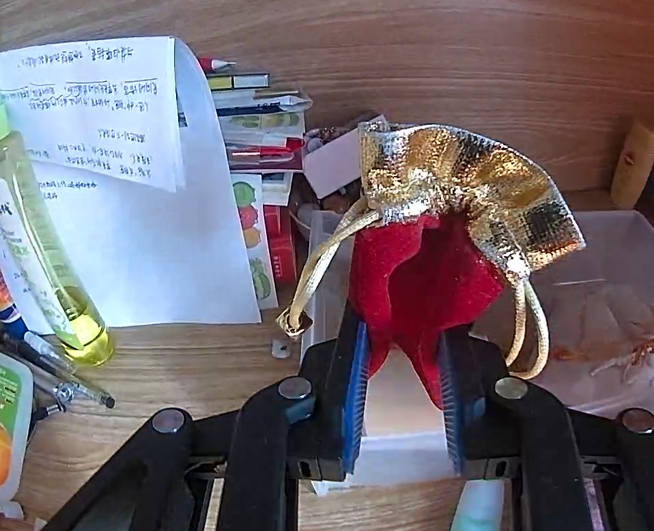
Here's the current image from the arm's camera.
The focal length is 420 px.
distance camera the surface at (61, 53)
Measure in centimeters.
The surface at (61, 53) sits about 14.7cm away.
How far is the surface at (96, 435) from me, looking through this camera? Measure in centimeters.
I'd say 23.6cm.
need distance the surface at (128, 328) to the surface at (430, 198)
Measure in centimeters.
About 29.3cm, straight-line.
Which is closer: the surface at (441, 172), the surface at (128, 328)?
The surface at (441, 172) is closest.
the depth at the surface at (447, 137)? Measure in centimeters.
Roughly 8.2cm.
